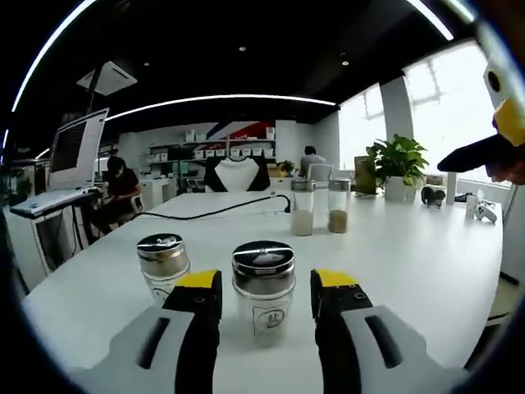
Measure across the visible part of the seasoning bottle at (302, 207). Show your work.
Actual span ≈ 4.4 cm
Opposite edges: (292, 207), (312, 207)
Span in the image = 312 - 292 = 20 px
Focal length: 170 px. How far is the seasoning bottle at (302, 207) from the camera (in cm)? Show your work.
Depth = focal length * actual span / span in the image = 170 * 4.4 / 20 = 37.4 cm
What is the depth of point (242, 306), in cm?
10.5
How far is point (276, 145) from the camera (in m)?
5.024
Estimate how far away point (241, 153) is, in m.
4.906
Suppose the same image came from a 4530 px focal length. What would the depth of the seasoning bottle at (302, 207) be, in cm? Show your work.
Depth = focal length * actual span / span in the image = 4530 * 4.4 / 20 = 996.6 cm
